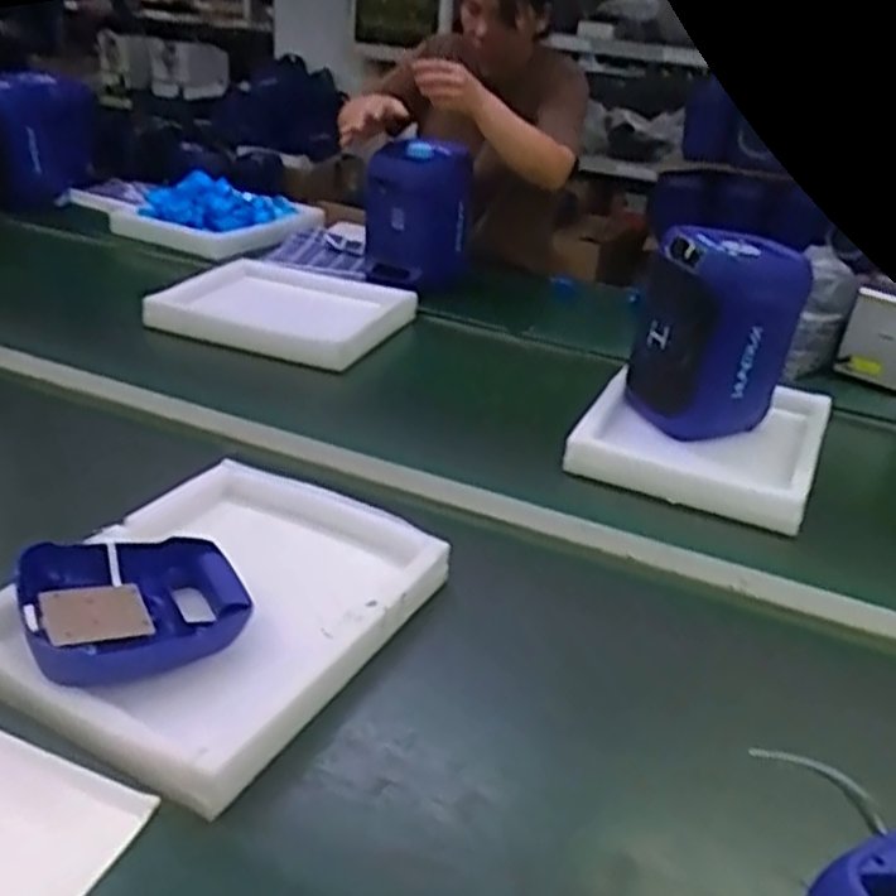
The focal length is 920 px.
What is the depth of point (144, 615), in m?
0.766
